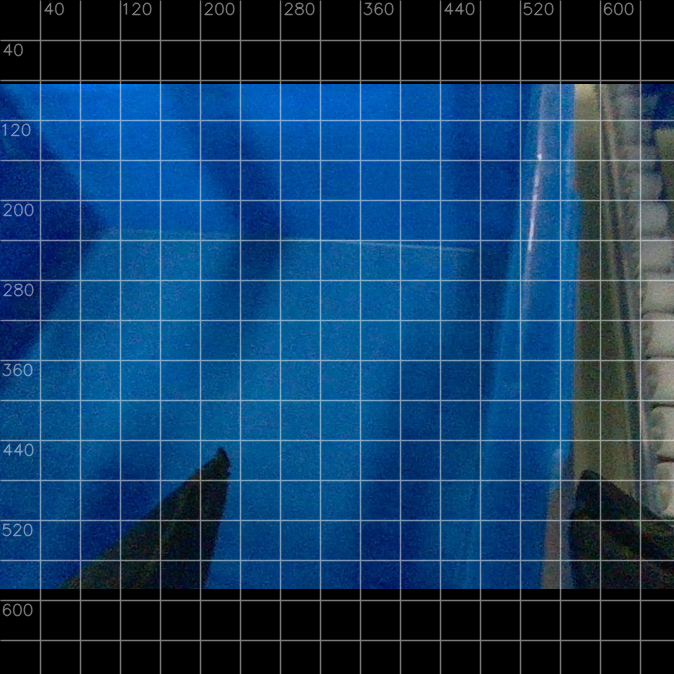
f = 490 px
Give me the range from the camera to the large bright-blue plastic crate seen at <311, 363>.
12.3 inches.
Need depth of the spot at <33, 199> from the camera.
16.0 inches.
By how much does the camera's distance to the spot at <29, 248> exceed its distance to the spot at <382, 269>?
3.0 inches.
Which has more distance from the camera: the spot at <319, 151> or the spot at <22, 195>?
The spot at <22, 195>.
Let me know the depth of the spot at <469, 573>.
3.6 inches.
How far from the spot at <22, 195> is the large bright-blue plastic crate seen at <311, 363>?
11.3 inches.
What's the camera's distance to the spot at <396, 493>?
10.7 inches.
